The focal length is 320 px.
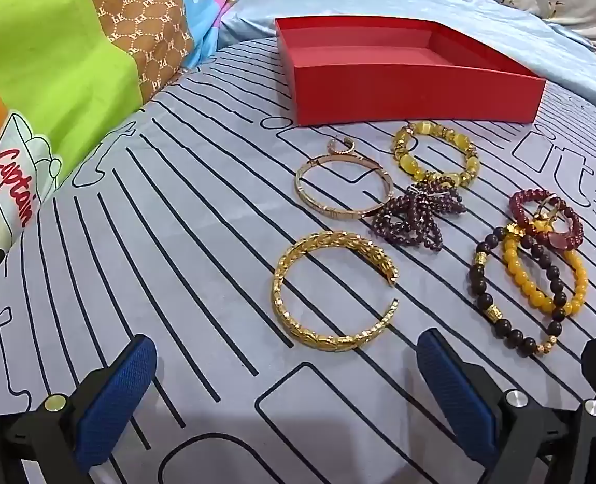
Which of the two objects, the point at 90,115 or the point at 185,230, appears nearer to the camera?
the point at 185,230

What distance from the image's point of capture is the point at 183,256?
0.158 meters

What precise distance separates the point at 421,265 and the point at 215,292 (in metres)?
0.100

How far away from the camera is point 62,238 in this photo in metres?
0.170

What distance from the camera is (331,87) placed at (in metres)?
0.212

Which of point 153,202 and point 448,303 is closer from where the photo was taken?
point 448,303

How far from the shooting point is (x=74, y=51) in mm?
227

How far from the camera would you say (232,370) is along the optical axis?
11.9cm

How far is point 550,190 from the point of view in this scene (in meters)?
0.179

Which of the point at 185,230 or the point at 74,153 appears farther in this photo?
the point at 74,153

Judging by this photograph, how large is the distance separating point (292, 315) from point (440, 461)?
0.088m

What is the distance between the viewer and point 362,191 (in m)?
0.184

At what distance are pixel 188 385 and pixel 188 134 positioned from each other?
0.196 m

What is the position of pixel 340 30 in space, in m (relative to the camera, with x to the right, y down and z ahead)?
(0.062, -0.291, 0.369)

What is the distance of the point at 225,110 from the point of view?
0.258 metres

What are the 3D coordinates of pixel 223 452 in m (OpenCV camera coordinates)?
(-0.027, 0.078, 0.097)

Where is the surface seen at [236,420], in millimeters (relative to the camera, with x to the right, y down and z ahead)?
(-23, 68, 105)

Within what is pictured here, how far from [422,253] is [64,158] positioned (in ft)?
0.984

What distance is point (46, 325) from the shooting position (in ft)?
0.421

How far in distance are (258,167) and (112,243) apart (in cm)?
10.4

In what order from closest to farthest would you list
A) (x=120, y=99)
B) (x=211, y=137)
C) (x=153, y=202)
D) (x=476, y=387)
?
(x=476, y=387) → (x=153, y=202) → (x=211, y=137) → (x=120, y=99)

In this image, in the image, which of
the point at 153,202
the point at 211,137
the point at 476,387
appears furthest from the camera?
the point at 211,137

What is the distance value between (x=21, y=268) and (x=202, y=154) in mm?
155
